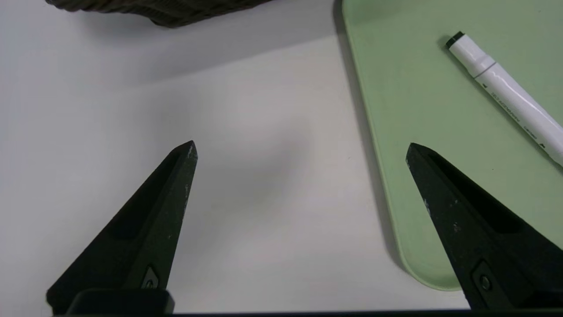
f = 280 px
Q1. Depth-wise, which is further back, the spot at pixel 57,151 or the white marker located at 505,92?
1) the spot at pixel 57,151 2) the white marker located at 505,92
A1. 1

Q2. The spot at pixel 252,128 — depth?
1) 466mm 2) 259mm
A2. 2

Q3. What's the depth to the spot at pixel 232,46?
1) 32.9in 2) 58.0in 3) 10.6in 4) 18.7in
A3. 3

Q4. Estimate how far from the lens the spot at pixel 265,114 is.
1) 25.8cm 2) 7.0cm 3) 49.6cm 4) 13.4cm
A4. 1

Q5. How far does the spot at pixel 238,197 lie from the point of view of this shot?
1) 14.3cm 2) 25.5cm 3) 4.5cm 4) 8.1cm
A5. 2

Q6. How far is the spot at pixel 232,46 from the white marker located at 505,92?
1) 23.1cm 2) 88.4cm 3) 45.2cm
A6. 1

